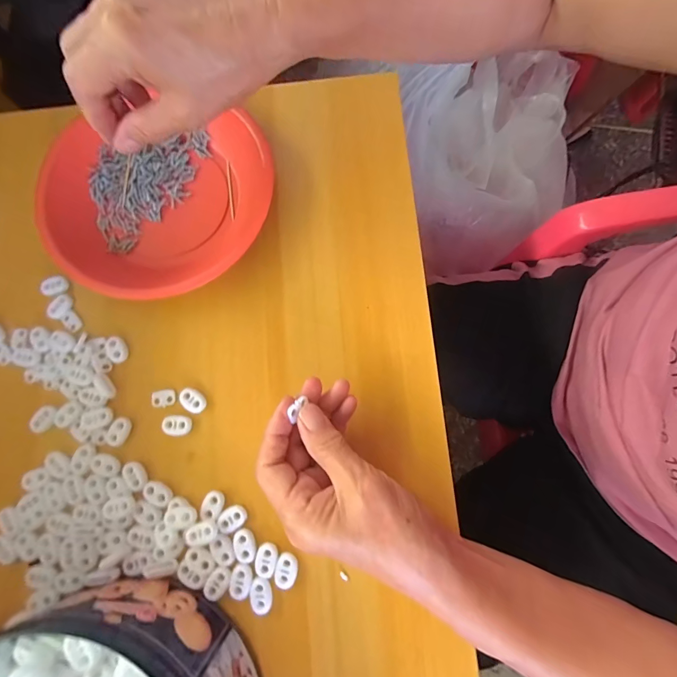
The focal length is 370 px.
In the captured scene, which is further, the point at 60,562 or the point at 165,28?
the point at 60,562

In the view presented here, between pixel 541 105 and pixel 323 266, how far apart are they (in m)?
0.434

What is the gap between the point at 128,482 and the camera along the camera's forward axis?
0.906 feet

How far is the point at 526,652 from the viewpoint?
21.3cm

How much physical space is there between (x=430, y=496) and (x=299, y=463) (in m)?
0.103

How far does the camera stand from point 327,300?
1.025 feet

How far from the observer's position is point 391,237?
312 millimetres

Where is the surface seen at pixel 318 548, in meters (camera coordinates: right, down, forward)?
(-0.012, 0.121, 0.211)

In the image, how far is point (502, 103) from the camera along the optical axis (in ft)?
1.717

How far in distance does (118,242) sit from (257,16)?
210mm

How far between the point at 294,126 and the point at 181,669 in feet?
1.356

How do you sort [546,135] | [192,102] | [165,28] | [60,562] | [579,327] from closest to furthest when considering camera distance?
[165,28] → [192,102] → [60,562] → [579,327] → [546,135]

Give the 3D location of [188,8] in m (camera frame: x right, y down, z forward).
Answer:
(-0.083, -0.182, 0.202)

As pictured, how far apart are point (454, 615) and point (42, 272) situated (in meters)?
0.424

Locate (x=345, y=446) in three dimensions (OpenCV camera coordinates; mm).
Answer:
(5, 68, 232)

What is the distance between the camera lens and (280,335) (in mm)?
310

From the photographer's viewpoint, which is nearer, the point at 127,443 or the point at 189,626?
the point at 189,626

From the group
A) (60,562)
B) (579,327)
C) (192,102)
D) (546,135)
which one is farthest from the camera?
(546,135)

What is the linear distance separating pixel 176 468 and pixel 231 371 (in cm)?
8.4

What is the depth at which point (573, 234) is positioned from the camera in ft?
1.275

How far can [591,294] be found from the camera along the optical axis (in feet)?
1.227

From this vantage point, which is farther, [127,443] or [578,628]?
[127,443]

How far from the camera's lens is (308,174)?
1.096 ft
